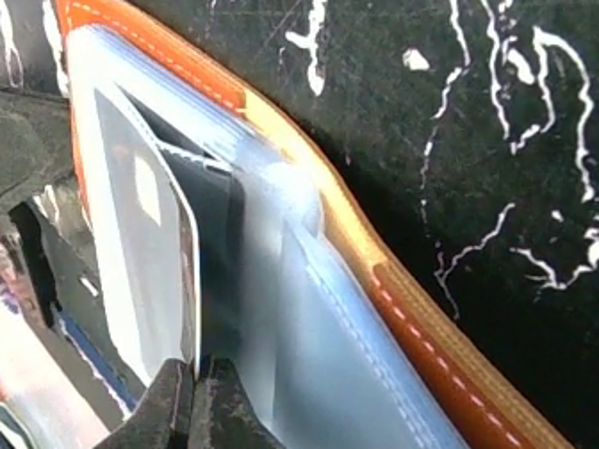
Please report how much more distance separates the camera from the spot at <143, 323> than from the spot at <353, 239>. Report lengths in centimetres. Roughly is fine. Digits only. -> 6
Can you tell how far the spot at <180, 398> is from the camera (centimetres)? Roughly is fine. Digits only. -> 12
I need to know if the spot at <305, 191> is closer than 20cm to the camera. Answer yes or no. -> Yes.
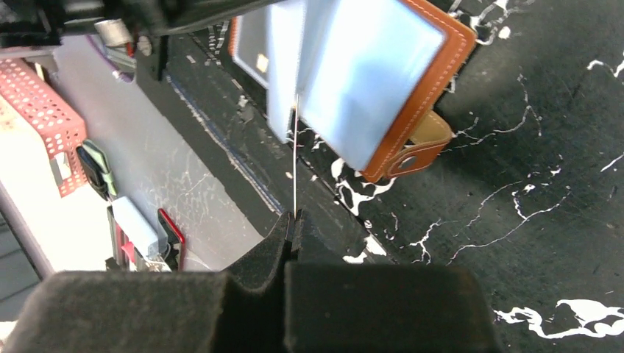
Please report how much more distance separates the camera from the spot at <7, 244> than from the spot at <231, 118>. Report lengths in centimetres. Roughly is fine. Digits only. -> 148
Can you tell how far the spot at <438, 76> is from the camera (centimetres)? Roughly is fine. Digits only. -> 15
I need to know if the spot at <216, 112> is closer than 10cm to the camera. Answer yes or no. -> No.
